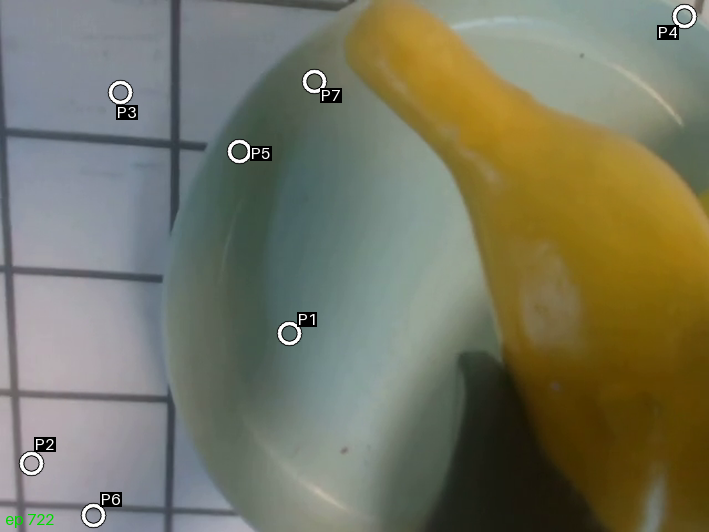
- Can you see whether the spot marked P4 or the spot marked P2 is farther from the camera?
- the spot marked P2
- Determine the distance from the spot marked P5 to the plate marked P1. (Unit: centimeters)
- 6.0 cm
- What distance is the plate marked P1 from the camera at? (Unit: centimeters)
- 21.5 cm
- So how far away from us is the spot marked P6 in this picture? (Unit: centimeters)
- 23.4 cm
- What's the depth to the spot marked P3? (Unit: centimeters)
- 19.9 cm
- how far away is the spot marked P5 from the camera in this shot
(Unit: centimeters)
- 19.2 cm
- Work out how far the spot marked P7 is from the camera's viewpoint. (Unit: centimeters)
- 19.4 cm
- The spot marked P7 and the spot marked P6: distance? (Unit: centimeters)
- 16.4 cm
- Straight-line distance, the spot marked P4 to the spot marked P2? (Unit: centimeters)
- 24.0 cm
